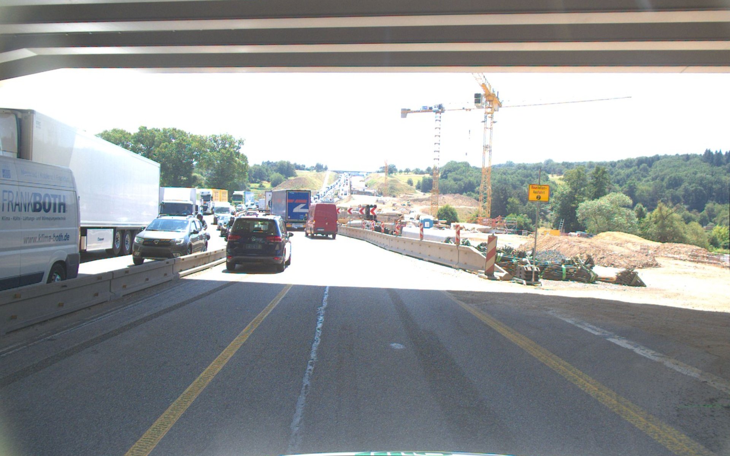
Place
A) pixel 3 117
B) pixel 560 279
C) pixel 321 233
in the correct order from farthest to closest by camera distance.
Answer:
pixel 321 233 > pixel 560 279 > pixel 3 117

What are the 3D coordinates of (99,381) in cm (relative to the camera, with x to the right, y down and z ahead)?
(-258, 142, 584)

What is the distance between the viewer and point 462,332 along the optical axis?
8.87 meters

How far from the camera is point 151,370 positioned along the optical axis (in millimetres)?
6276

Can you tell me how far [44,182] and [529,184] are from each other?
11.9m

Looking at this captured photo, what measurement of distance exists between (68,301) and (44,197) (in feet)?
6.55

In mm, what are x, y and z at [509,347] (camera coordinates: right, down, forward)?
(1747, 1480, 7743)

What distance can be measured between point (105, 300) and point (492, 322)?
682cm

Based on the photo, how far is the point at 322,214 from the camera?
153 feet

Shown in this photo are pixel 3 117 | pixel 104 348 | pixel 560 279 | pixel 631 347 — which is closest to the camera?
pixel 104 348

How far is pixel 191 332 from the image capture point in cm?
845

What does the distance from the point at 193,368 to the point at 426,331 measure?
3563 millimetres

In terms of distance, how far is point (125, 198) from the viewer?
23.7m

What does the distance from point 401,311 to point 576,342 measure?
134 inches

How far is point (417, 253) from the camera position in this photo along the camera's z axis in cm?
2748

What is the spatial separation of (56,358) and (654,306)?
11350 millimetres

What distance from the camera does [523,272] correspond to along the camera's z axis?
682 inches

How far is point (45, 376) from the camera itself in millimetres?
5994

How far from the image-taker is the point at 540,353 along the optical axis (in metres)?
7.59

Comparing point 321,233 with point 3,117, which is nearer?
point 3,117

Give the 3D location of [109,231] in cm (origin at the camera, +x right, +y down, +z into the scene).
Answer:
(-942, 26, 2212)

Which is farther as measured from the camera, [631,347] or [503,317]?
[503,317]

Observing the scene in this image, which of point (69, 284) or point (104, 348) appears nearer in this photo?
point (104, 348)
